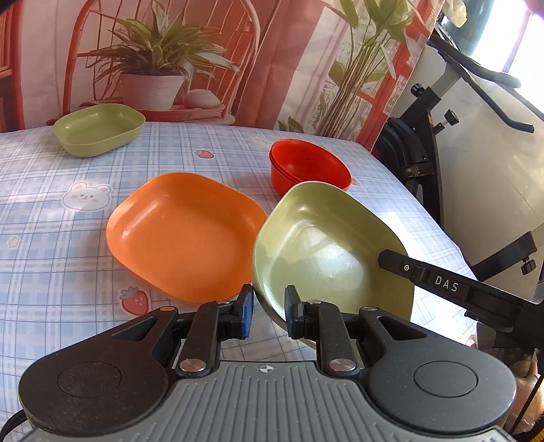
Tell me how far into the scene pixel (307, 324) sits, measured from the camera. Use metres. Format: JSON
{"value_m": 0.096}

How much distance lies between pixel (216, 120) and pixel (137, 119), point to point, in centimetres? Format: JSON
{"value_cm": 26.0}

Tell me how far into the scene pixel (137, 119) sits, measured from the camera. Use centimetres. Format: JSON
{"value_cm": 35.1}

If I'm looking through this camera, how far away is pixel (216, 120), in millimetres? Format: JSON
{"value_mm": 580}

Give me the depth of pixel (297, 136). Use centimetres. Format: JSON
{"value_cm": 53.3}

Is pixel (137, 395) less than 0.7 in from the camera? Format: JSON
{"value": false}

